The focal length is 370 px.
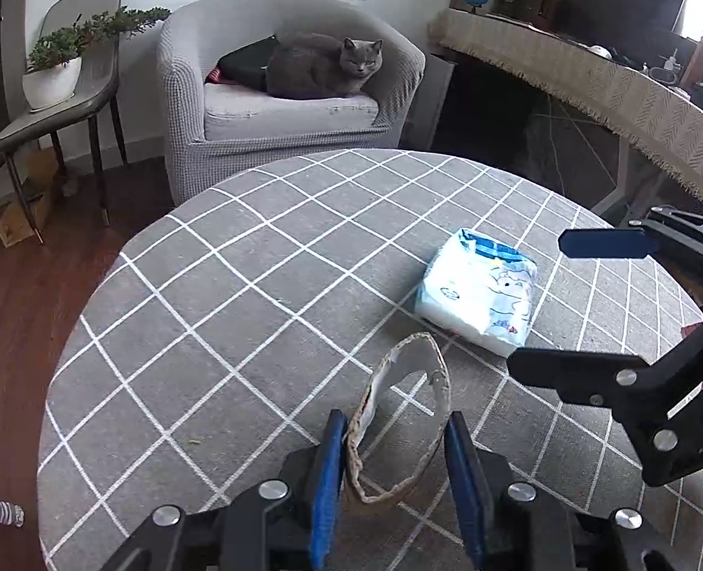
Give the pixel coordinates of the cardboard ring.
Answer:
[398,409]

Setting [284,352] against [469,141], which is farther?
[469,141]

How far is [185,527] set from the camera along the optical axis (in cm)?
6.0

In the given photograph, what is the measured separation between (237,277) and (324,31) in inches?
46.74

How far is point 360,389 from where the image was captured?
0.485 feet

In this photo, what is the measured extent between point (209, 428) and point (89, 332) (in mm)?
85

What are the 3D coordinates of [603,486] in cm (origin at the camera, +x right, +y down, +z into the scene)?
(11.3, 8.9, 11.9)

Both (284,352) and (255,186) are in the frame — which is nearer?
(284,352)

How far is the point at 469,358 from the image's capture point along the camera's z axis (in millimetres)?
165

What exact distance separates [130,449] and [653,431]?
180 millimetres

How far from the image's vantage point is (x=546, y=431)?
0.139 meters

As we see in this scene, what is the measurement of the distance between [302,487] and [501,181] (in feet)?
1.044

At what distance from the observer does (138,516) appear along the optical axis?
0.097 metres

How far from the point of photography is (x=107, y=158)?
1.251 metres

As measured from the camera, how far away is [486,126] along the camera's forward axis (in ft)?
4.588

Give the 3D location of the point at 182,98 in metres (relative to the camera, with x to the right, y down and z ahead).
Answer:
(-0.388, -0.427, 0.686)

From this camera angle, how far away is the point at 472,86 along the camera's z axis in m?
1.253

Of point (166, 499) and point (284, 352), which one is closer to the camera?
point (166, 499)
